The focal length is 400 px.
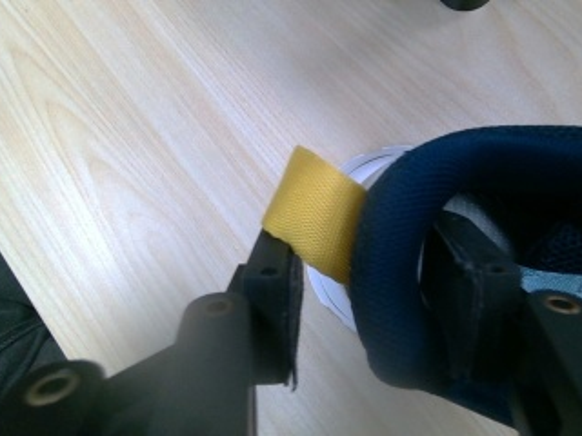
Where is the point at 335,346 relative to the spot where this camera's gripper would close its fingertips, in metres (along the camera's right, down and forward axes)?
(0.000, 0.049, 0.060)

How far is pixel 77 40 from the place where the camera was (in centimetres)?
22.0

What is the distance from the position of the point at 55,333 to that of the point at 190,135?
0.12m

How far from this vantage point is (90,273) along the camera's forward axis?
0.680ft

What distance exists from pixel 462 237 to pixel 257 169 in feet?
0.39

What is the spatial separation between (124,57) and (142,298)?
0.12 meters

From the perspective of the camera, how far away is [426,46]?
168 mm

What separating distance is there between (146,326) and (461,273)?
6.48 inches

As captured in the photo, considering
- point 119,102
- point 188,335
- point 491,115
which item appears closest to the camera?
point 188,335

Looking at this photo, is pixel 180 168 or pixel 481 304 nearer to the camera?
pixel 481 304

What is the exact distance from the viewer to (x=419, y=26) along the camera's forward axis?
0.17m

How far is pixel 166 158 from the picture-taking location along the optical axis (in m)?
0.20

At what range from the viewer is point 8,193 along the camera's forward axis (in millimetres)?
224

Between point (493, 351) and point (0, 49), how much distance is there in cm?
28.1

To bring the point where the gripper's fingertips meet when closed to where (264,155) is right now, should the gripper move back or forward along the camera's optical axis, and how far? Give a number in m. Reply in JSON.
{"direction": "forward", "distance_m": 0.075}

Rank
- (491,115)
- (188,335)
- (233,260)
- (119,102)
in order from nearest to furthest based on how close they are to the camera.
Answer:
(188,335) → (491,115) → (233,260) → (119,102)

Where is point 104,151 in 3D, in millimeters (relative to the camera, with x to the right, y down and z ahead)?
(-94, -34, 210)

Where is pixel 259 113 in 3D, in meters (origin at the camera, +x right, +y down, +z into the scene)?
(-0.015, -0.049, 0.188)

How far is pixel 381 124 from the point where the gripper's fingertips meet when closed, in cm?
8.0

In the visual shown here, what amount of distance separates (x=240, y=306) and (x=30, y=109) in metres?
0.21

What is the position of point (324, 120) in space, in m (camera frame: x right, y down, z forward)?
(0.016, -0.044, 0.179)

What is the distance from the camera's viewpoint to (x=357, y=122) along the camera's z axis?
0.572 feet

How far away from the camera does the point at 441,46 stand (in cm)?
16.6

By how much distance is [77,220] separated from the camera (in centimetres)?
21.1

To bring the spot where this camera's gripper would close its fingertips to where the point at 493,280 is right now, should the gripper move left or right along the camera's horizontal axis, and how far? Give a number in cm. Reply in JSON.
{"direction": "right", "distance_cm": 1.7}

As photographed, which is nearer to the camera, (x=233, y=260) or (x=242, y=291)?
(x=242, y=291)
